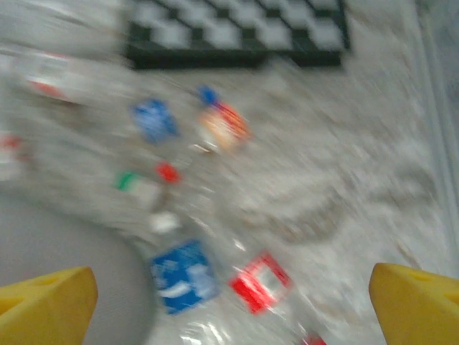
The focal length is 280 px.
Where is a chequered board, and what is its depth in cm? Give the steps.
Position in the image: (174, 34)
Endpoints: (130, 34), (348, 34)
Size in pixels = 348 - 130 = 218 px
Actual size ~ 33.5 cm
Depth = focal length * actual size / size in pixels = 280 * 33.5 / 218 = 43.0 cm
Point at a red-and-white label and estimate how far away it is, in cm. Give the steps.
Position in the image: (262, 284)
Endpoints: (244, 299), (281, 267)
Size in pixels = sqrt((281 - 244)**2 + (299 - 267)**2) = 49 px
Actual size ~ 5.5 cm
Depth = focal length * actual size / size in pixels = 280 * 5.5 / 49 = 31.4 cm
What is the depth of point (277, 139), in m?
0.421
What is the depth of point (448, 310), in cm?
6.3
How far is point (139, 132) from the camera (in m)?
0.426
